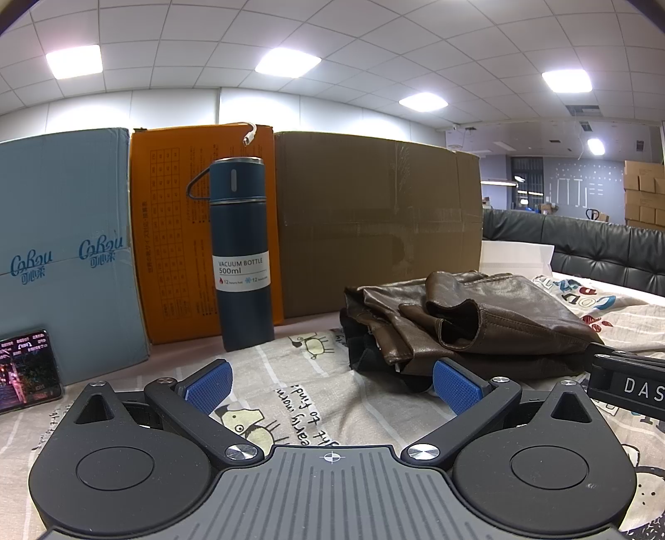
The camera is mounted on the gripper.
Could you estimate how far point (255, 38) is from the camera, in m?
2.135 metres
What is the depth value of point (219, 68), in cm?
263.6 centimetres
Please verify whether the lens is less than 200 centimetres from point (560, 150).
no
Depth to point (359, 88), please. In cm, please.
353.2 centimetres
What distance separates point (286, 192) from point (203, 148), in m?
0.127 metres
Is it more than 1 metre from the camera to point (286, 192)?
no
